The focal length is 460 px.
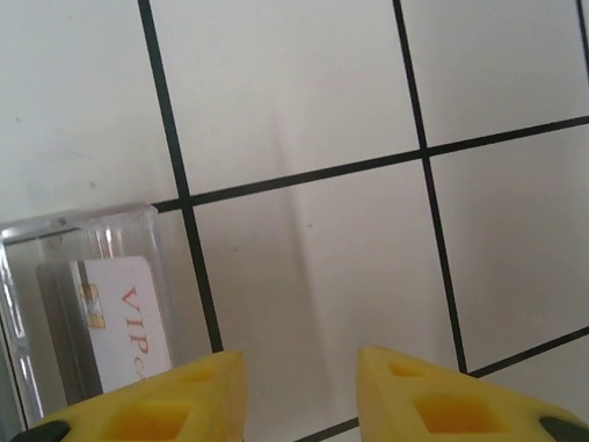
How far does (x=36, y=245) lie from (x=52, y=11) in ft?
0.251

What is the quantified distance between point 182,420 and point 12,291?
0.103 m

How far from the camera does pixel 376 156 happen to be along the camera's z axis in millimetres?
184

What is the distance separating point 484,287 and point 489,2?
0.126m

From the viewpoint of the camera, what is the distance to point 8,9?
0.142 m

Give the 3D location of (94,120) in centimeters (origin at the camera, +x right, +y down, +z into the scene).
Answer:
(-6.7, -3.4, 15.1)

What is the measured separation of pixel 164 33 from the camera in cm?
15.7

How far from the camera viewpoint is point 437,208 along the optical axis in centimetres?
19.4

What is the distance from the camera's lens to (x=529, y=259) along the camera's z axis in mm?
210

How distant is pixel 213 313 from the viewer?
0.166 m

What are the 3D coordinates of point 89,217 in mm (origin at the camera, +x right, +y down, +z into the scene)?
(-68, -1, 151)

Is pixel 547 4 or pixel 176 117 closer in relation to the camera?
pixel 176 117

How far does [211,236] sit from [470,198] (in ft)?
0.369

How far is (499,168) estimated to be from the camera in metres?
0.203

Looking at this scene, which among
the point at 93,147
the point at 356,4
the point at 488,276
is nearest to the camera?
the point at 93,147

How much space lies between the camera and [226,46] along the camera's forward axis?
164mm

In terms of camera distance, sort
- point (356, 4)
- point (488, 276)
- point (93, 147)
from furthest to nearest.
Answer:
point (488, 276) > point (356, 4) > point (93, 147)

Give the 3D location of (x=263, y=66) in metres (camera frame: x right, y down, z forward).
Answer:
(-0.011, -0.057, 0.168)

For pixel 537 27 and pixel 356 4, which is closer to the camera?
pixel 356 4

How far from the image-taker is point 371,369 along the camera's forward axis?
79mm

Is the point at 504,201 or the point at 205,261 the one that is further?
the point at 504,201

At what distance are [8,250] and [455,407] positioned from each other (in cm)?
13.8

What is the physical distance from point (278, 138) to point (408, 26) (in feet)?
0.245
